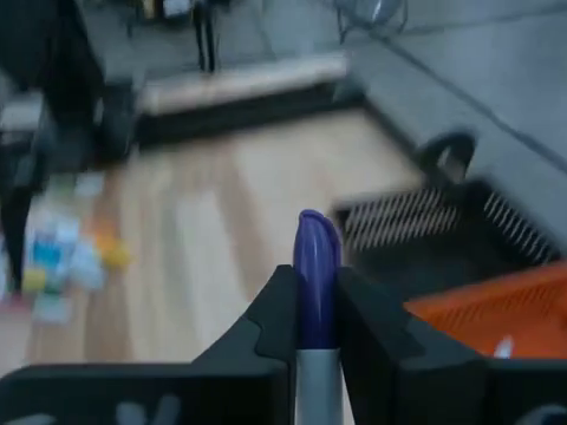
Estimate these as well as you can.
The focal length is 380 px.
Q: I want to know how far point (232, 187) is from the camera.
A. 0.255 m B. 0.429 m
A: B.
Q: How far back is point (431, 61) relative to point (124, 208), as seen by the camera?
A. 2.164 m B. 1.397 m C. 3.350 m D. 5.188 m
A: A.
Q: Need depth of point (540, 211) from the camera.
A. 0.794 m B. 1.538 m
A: B.
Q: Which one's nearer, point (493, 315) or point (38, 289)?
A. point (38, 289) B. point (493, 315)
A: B.
